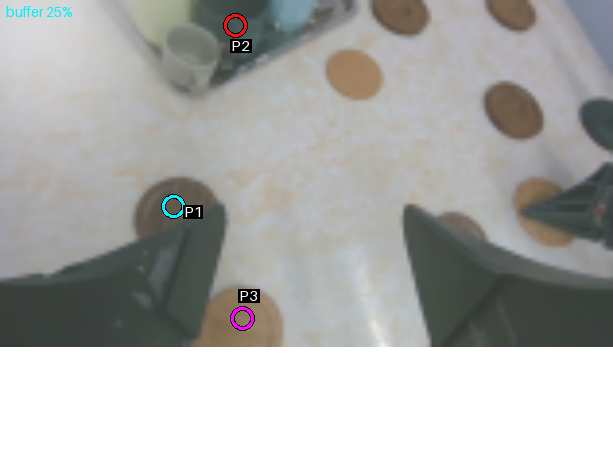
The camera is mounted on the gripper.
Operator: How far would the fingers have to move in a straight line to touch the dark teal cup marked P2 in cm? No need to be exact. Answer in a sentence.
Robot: The dark teal cup marked P2 is 31 centimeters away.
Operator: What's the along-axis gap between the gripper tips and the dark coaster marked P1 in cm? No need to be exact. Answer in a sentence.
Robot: The dark coaster marked P1 is 12 centimeters ahead.
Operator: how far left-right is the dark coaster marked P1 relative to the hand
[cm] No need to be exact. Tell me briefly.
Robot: Around 16 centimeters left.
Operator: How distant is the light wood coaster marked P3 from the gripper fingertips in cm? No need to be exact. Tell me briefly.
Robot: 24 centimeters from the fingertips.
